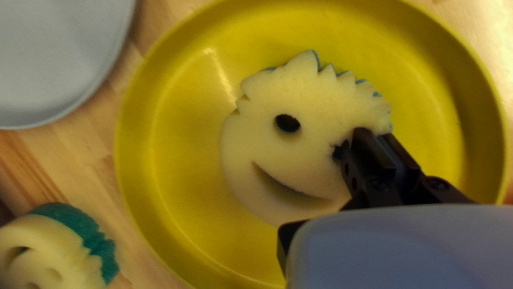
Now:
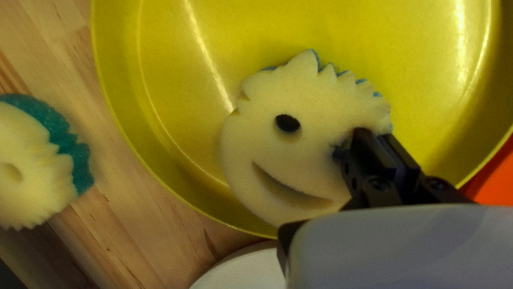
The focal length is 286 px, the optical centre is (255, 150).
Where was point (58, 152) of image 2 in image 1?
[90, 253]
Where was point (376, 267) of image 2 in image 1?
on the gripper
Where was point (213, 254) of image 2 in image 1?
out of view
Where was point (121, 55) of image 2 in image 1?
[137, 183]
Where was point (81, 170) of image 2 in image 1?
[108, 263]
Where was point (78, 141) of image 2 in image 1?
[105, 238]
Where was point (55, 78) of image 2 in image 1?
[87, 191]
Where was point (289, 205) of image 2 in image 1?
moved
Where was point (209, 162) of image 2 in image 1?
[213, 259]
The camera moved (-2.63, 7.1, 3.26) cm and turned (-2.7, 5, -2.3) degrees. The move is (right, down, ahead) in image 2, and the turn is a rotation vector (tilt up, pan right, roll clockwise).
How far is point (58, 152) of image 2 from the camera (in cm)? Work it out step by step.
Same point in image 1: (90, 253)
Lens distortion: small
With the camera's turn undone = (90, 253) rotated by (2.7, -5, 2.3) degrees = (54, 236)
Parallax in y = 236 - 152 = 84 px
Pixels from centre = 236 - 150 = 86 px
Depth = (focal length * move down - pixels from centre * move ahead) / parallax = (286 * 7.1 - 86 * 3.26) / 84 = (2030.6 - 280.36) / 84 = 1750.24 / 84 = 20.8 cm
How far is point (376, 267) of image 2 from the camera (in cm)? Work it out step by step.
Same point in image 1: it moves with the camera, so can't triangulate
Estimated depth: about 6.5 cm
